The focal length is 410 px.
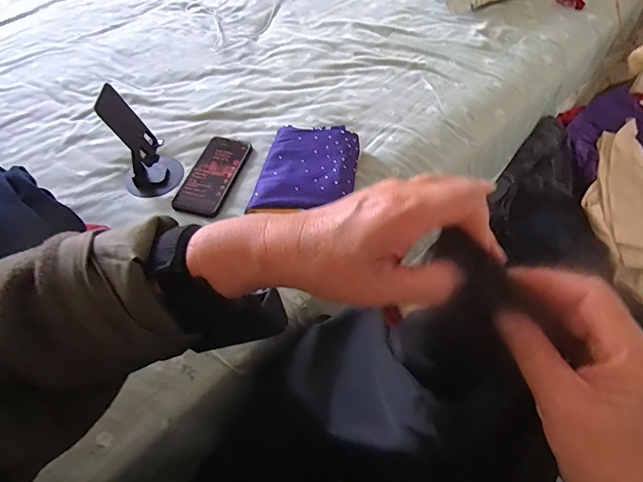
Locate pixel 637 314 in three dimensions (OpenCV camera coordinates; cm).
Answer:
(65.3, 15.2, 80.8)

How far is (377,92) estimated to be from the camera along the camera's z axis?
0.812m

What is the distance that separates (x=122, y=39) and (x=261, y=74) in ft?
1.268

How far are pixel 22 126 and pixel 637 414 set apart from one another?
0.983m

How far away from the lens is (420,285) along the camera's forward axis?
217mm

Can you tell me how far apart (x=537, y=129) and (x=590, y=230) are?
0.859 feet

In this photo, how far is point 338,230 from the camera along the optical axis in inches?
8.57

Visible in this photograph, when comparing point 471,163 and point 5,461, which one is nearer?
point 5,461

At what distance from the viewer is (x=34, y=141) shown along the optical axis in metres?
0.773

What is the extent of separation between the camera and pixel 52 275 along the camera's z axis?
0.792 feet

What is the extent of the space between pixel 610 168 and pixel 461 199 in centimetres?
95.3

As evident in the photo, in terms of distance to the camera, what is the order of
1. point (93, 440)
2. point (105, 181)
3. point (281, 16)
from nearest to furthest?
1. point (93, 440)
2. point (105, 181)
3. point (281, 16)

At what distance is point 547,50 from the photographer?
0.912 metres

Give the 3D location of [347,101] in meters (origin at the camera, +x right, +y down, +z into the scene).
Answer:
(0.053, -0.274, 0.798)

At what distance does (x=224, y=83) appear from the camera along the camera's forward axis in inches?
33.60

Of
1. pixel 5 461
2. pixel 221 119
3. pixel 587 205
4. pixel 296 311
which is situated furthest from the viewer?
pixel 587 205

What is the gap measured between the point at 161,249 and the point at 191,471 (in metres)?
0.430

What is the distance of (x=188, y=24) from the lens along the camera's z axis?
1.025 m

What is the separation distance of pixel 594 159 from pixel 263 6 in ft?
2.990

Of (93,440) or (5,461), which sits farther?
(93,440)

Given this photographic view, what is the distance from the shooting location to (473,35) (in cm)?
91.8

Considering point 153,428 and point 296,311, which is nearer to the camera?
point 153,428

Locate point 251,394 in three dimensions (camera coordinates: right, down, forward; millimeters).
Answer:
(-98, 218, 585)
